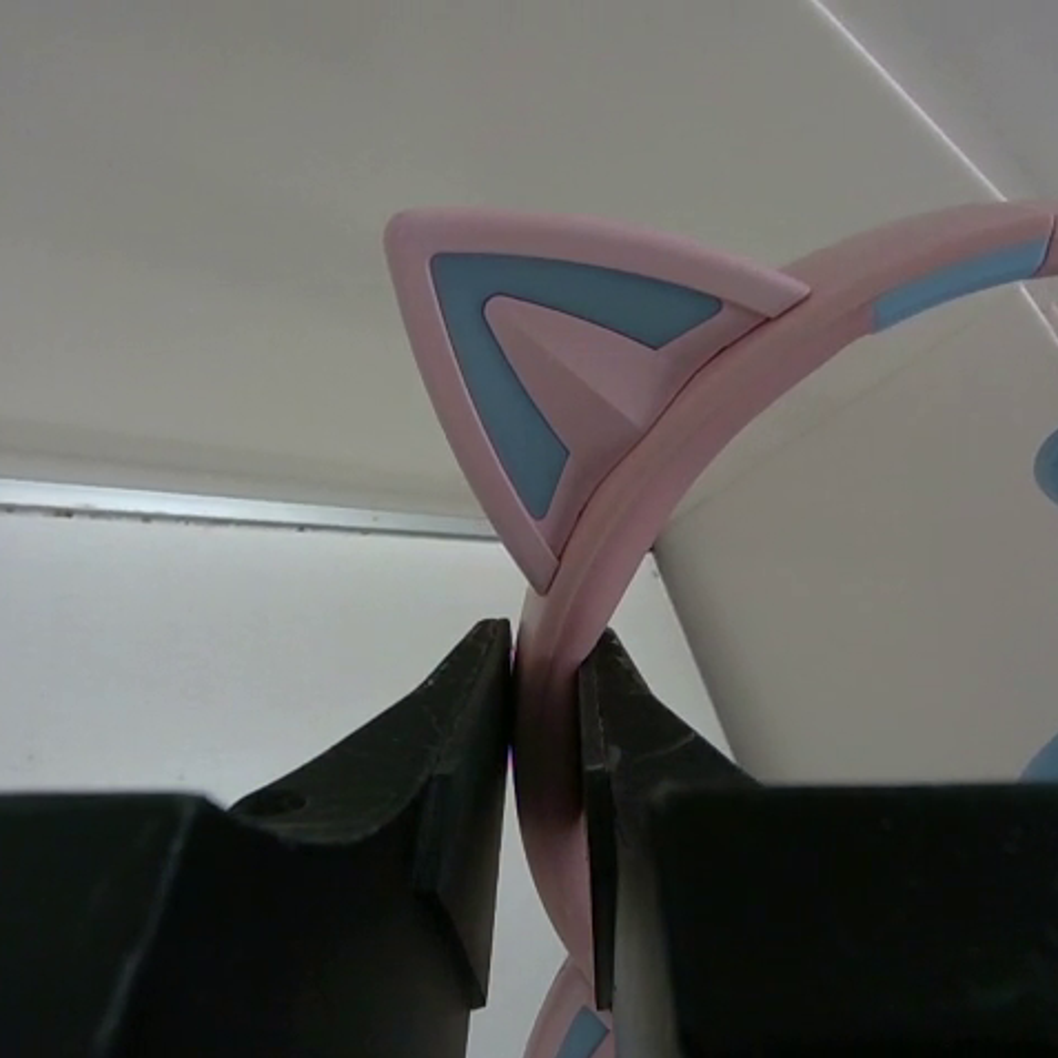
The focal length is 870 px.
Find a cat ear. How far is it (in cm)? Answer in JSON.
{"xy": [560, 331], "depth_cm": 11.2}
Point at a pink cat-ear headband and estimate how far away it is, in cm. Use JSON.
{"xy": [595, 355], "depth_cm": 11.3}
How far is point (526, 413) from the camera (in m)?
0.12
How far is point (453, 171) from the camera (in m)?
0.49
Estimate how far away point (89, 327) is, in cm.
51.2
